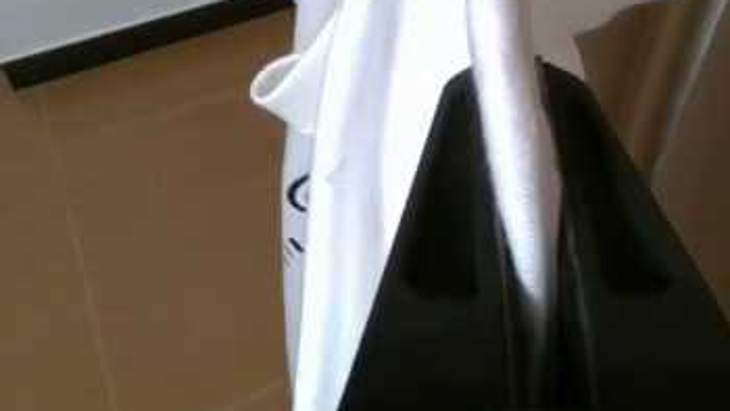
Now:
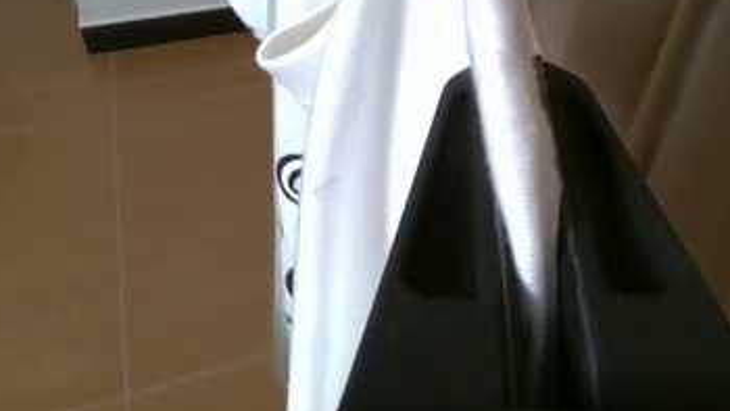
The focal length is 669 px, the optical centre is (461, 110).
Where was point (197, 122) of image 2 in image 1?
[147, 147]
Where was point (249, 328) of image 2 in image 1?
[246, 361]
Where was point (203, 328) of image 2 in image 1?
[197, 370]
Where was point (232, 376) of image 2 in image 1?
out of view
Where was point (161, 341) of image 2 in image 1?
[155, 392]
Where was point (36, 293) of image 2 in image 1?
[6, 365]
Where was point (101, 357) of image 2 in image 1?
out of view
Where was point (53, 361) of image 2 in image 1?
out of view
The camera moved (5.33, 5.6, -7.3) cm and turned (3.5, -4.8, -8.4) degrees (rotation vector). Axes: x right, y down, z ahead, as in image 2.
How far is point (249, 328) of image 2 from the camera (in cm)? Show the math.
Same point in image 1: (246, 361)
Lens distortion: small
With the camera's turn undone = (246, 361) rotated by (-3.5, 4.8, 8.4) degrees = (265, 371)
Disparity in y = 371 - 328 = 43 px
Pixels from centre = 371 - 110 = 261 px
Depth = (focal length * move down - pixels from centre * move ahead) / disparity = (669 * 5.6 - 261 * (-7.3)) / 43 = (3746.4 - (-1905.3)) / 43 = 5651.7 / 43 = 131.4 cm
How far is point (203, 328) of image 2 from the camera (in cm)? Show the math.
Same point in image 1: (197, 370)
Lens distortion: small
With the camera's turn undone = (197, 370) rotated by (-3.5, 4.8, 8.4) degrees = (217, 372)
Disparity in y = 372 - 328 = 44 px
Pixels from centre = 372 - 110 = 262 px
Depth = (focal length * move down - pixels from centre * move ahead) / disparity = (669 * 5.6 - 262 * (-7.3)) / 44 = (3746.4 - (-1912.6)) / 44 = 5659 / 44 = 128.6 cm
